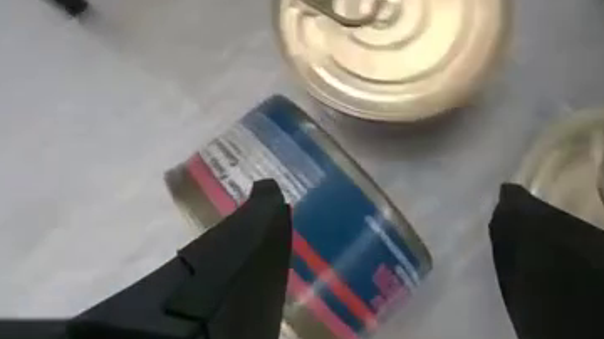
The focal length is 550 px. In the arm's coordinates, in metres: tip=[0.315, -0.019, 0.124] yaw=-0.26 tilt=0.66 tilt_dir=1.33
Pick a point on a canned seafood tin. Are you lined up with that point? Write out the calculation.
Canned seafood tin: pixel (361, 257)
Spot straight below the gripper: (379, 235)
Error right in the image ~ -0.006 m
Error up in the image ~ -0.006 m
Image right, in the arm's axes = (cos(yaw), sin(yaw)) = (cos(-0.26), sin(-0.26)) = (0.966, -0.257)
Image up, in the arm's axes = (-sin(yaw), cos(yaw)) = (0.257, 0.966)
Move = error right * image right + error up * image up = -0.006 * (0.966, -0.257) + (-0.006) * (0.257, 0.966) = (-0.007, -0.004) m
Goal = tip + move = (0.315, -0.019) + (-0.007, -0.004) = (0.308, -0.023) m
Length of the move = sqrt((-0.007)**2 + (-0.004)**2) = 0.008 m
Lined up (within 0.02 m)? 0.008 < 0.02, so yes
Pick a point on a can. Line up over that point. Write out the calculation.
Can: pixel (391, 15)
Spot straight below the gripper: (379, 235)
Error right in the image ~ 0.008 m
Error up in the image ~ 0.084 m
Image right, in the arm's axes = (cos(yaw), sin(yaw)) = (cos(-0.26), sin(-0.26)) = (0.966, -0.257)
Image up, in the arm's axes = (-sin(yaw), cos(yaw)) = (0.257, 0.966)
Move = error right * image right + error up * image up = 0.008 * (0.966, -0.257) + 0.084 * (0.257, 0.966) = (0.029, 0.079) m
Goal = tip + move = (0.315, -0.019) + (0.029, 0.079) = (0.344, 0.060) m
Length of the move = sqrt(0.029**2 + 0.079**2) = 0.084 m
Lined up to begin with (within 0.02 m)? 0.084 >= 0.02, so no
